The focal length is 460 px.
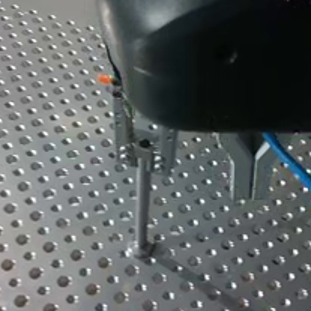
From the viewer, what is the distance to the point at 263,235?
34.2 centimetres

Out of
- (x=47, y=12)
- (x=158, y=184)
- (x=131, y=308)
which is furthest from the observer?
(x=47, y=12)

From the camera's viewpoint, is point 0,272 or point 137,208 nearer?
point 137,208

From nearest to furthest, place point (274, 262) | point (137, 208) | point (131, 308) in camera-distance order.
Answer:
point (137, 208) < point (131, 308) < point (274, 262)

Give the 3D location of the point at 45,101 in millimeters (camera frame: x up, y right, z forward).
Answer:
(47, -94, 414)

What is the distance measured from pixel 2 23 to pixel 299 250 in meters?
0.353

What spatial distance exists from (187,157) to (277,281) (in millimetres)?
127

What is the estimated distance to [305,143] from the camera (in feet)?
1.302

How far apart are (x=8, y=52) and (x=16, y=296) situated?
9.30 inches

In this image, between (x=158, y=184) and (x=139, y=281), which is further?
(x=158, y=184)

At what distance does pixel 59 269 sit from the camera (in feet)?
1.062

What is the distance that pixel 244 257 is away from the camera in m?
0.331

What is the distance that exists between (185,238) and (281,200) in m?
0.086

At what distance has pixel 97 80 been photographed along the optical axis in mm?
433

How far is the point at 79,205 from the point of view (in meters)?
0.355

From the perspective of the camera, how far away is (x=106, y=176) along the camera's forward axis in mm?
370

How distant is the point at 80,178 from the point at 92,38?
168 mm

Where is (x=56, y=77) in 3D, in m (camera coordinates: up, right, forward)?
(0.071, -0.089, 0.432)

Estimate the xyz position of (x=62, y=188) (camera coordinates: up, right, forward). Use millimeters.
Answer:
(-25, -71, 363)

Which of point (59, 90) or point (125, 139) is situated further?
point (59, 90)

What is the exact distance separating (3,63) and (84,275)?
0.221 m

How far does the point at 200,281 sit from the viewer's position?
12.60 inches

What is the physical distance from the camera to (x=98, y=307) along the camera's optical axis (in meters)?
0.310
